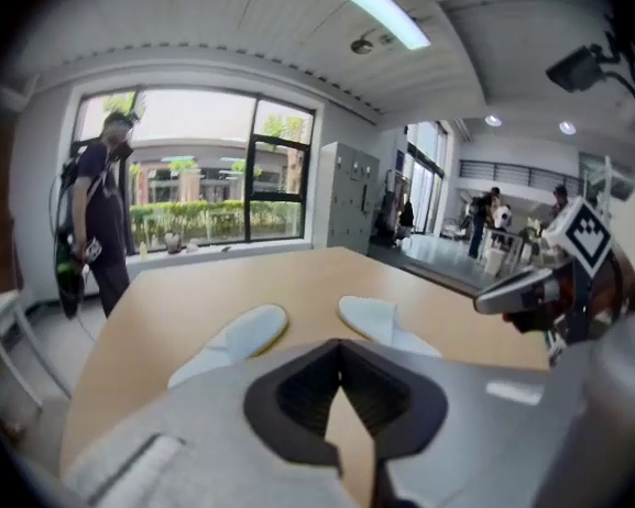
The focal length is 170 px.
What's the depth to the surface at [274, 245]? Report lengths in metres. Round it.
2.2

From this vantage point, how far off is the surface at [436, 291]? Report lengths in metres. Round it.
0.5

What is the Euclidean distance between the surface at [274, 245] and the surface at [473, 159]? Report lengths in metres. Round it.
6.0

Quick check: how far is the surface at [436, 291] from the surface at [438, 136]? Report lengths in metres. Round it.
5.7

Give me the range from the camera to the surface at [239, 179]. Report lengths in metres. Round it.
2.0

